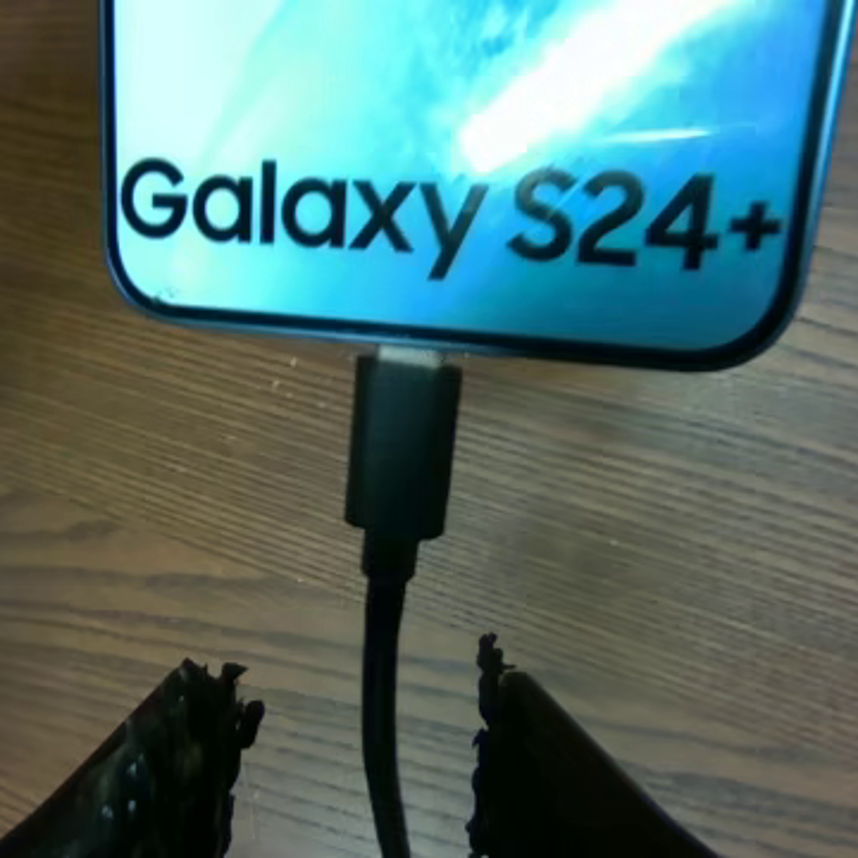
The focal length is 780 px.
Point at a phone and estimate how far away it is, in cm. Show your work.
Pixel: (508, 177)
Opposite edges: (106, 184), (821, 184)
Size in pixels = 821 − 106 = 715 px
Physical size ≈ 7.4 cm
Distance from the camera = focal length × physical size ÷ size in pixels = 780 × 7.4 ÷ 715 = 8.1 cm
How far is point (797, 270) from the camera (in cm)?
7.2
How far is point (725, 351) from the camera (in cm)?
7.5
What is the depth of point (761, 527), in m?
0.24
